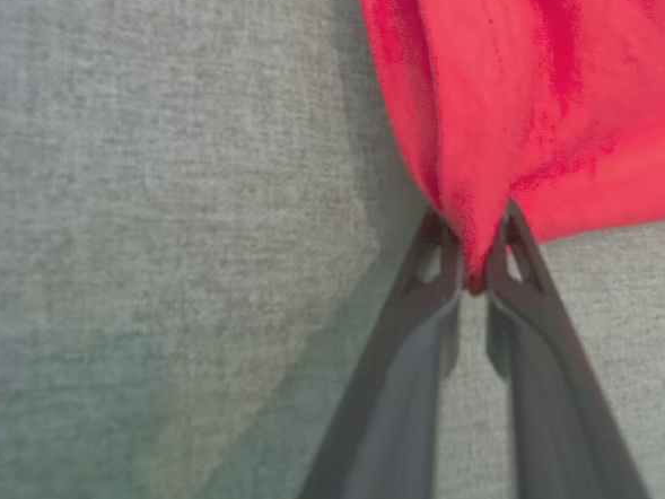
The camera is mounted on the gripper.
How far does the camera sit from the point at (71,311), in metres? That's 0.088 metres.
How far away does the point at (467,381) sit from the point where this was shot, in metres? Its depth is about 0.106 metres.
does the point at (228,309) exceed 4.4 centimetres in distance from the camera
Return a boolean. true
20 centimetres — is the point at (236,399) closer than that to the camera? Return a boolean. true
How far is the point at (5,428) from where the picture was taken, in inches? That's 3.4 inches.
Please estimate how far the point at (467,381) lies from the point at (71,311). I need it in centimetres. Approximately 6.7 centimetres.
